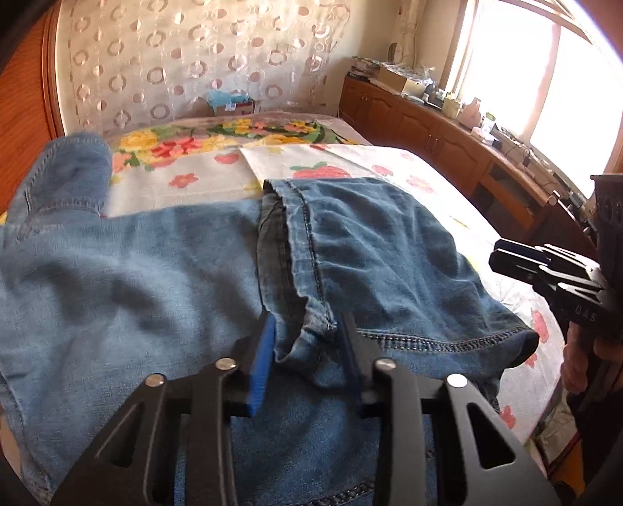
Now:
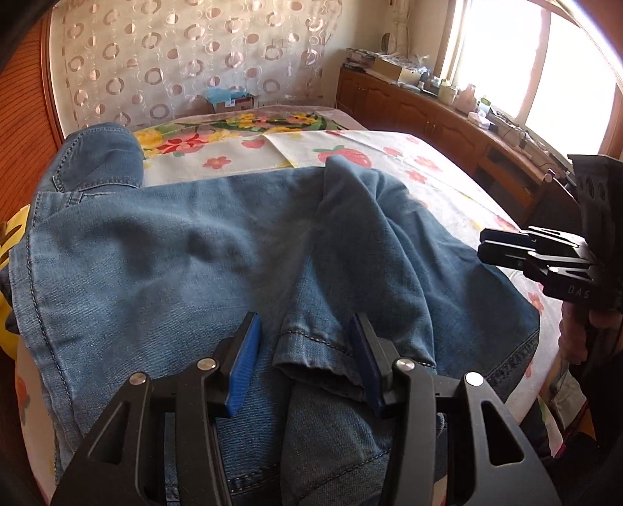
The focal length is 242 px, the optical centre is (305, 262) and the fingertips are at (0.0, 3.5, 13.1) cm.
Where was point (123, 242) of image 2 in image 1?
[56, 285]
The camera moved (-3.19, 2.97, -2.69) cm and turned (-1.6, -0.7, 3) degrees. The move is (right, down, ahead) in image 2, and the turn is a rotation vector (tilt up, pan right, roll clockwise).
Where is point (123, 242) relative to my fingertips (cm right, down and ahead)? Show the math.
Same point in image 1: (56, 285)
Lens distortion: too large to triangulate
Depth by eye ~ 11.3 cm
Right of the camera ~ -10.8 cm
Down from the camera ~ -1.2 cm
Offset = (right, down, depth) - fingertips = (-10.8, -1.2, 11.3) - (0.0, 3.5, 13.1) = (-10.8, -4.7, -1.8) cm
Between the fingers? no
